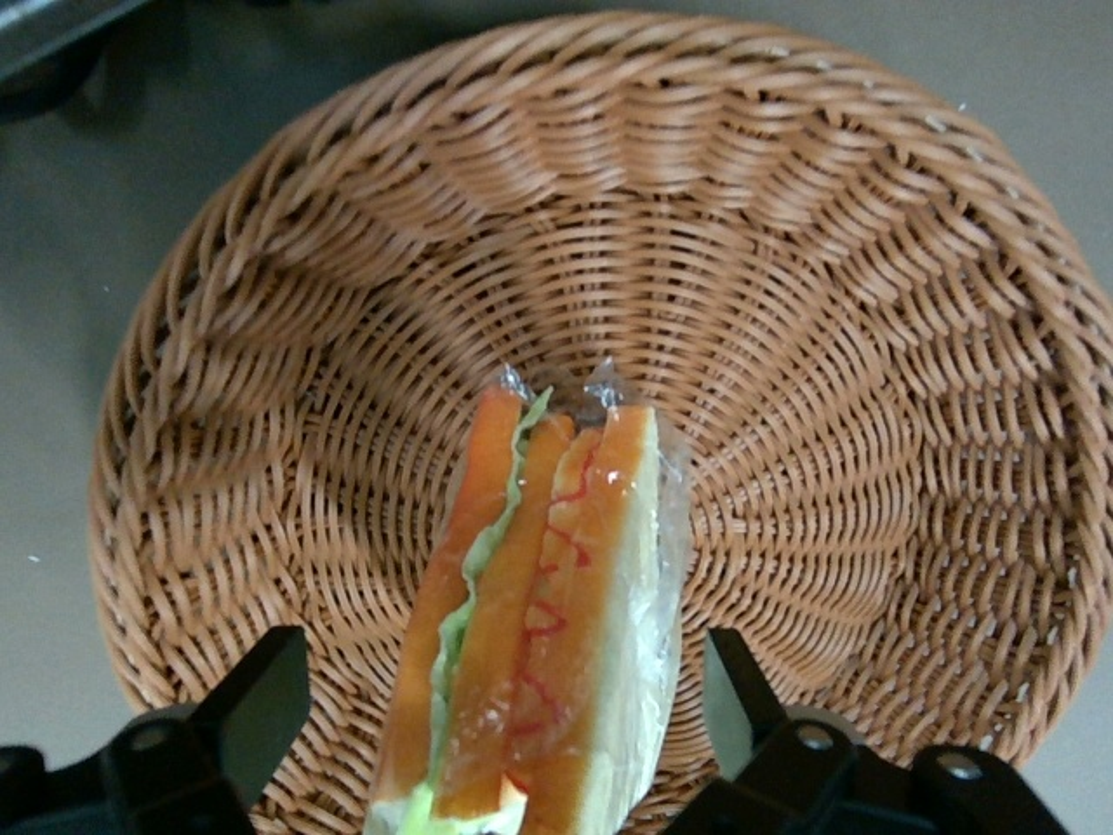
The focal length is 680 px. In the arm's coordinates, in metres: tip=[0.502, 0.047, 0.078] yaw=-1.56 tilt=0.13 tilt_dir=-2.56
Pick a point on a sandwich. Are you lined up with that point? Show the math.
Sandwich: at (531, 646)
Where the gripper would land: (511, 642)
Gap right in the picture: about 0.005 m
Gap up in the picture: about 0.014 m
Picture right, in the arm's axes = (cos(yaw), sin(yaw)) = (cos(-1.56), sin(-1.56)) = (0.011, -1.000)
Picture up, in the arm's axes = (-sin(yaw), cos(yaw)) = (1.000, 0.011)
Move = gap right * picture right + gap up * picture up = 0.005 * (0.011, -1.000) + 0.014 * (1.000, 0.011) = (0.014, -0.005) m
Target = tip + move = (0.502, 0.047) + (0.014, -0.005) = (0.516, 0.042) m
Length of the move = sqrt(0.014^2 + (-0.005)^2) = 0.015 m
Lined up (within 0.02 m)? 0.015 < 0.02, so yes
